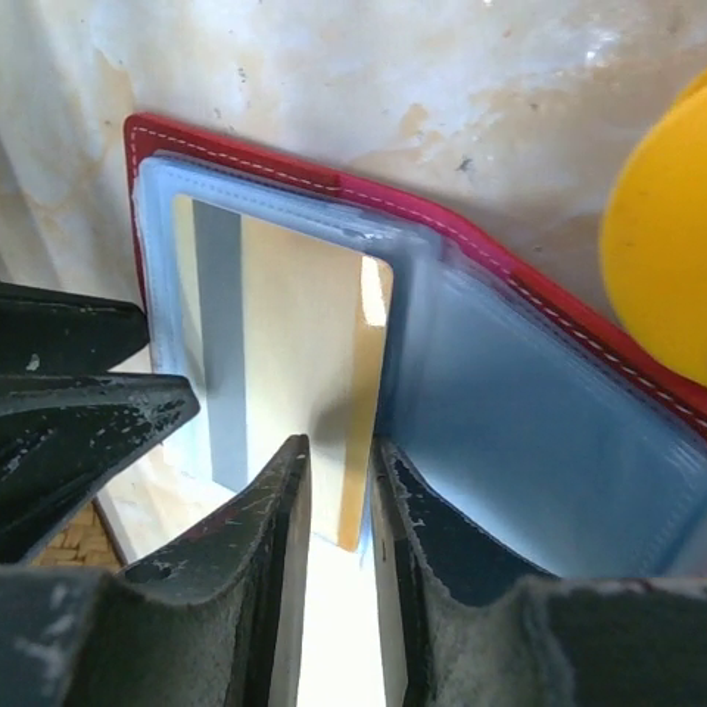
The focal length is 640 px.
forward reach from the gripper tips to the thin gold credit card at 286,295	1.8 centimetres
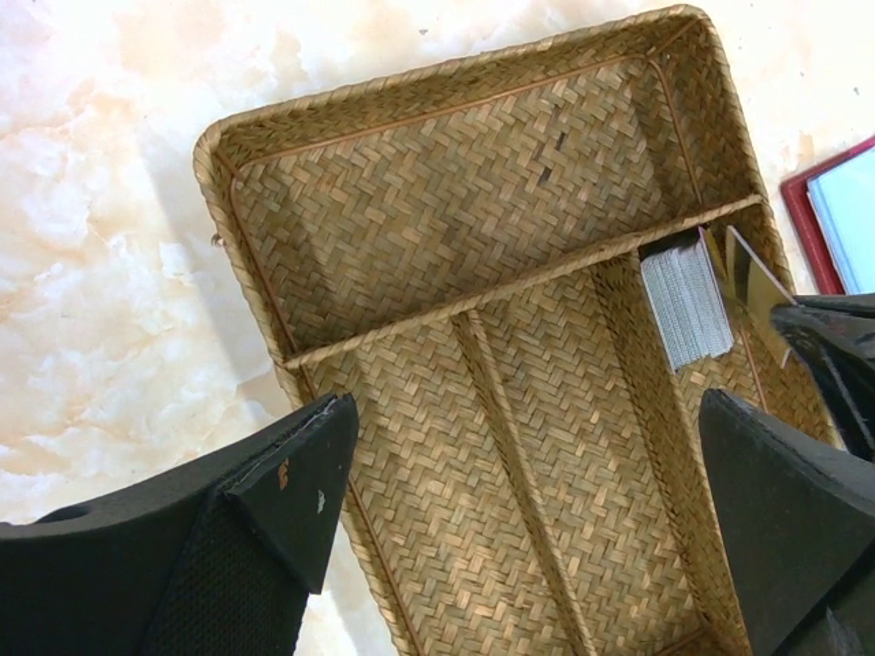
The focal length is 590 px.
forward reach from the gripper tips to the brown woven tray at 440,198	17.7 centimetres
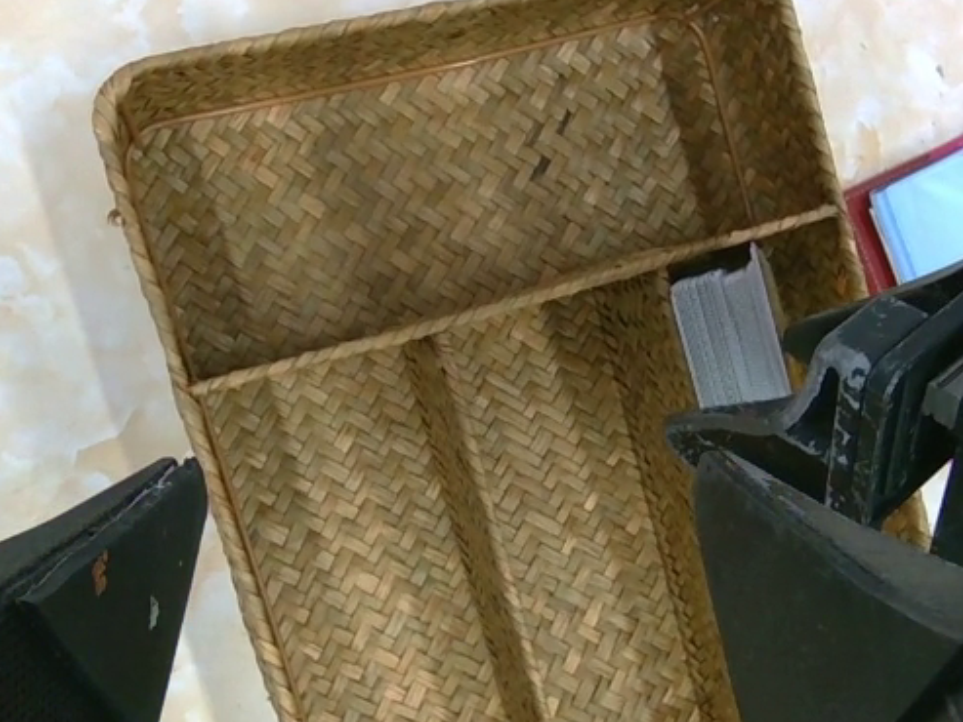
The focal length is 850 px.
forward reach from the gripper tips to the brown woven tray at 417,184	19.2 centimetres
